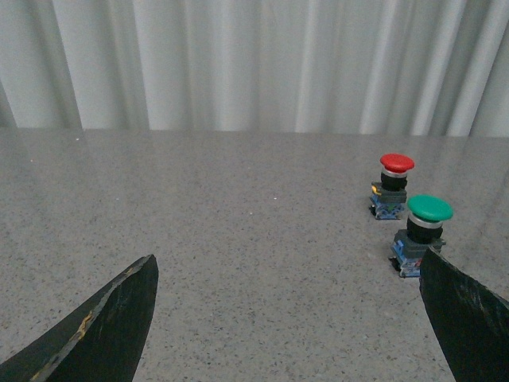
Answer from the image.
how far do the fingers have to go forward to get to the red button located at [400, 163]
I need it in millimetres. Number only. 256
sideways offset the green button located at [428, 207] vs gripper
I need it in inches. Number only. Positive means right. +5.8
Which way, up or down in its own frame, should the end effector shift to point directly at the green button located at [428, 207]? down
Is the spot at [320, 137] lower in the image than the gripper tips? no
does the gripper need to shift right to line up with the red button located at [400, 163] yes
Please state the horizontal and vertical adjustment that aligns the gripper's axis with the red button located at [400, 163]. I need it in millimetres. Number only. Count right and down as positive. [+160, +84]
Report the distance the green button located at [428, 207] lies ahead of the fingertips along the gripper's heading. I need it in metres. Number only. 0.161
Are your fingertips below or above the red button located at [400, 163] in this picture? below
